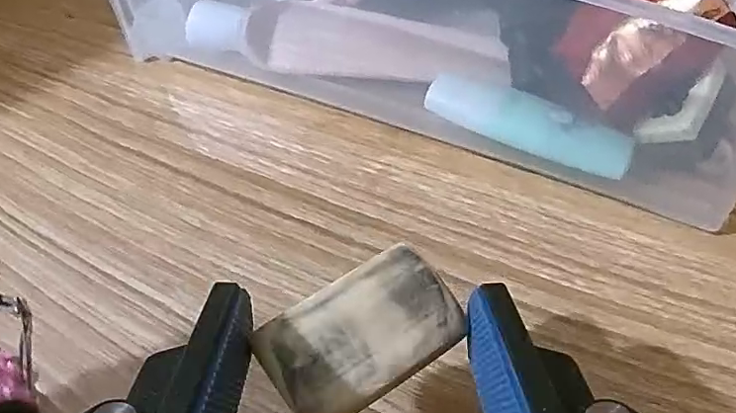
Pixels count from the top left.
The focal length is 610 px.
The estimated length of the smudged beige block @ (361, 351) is 4.0 cm.
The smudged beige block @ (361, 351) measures 2.5 cm across.
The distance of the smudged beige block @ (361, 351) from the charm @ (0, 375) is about 12.6 cm.
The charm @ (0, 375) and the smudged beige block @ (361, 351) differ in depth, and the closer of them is the smudged beige block.
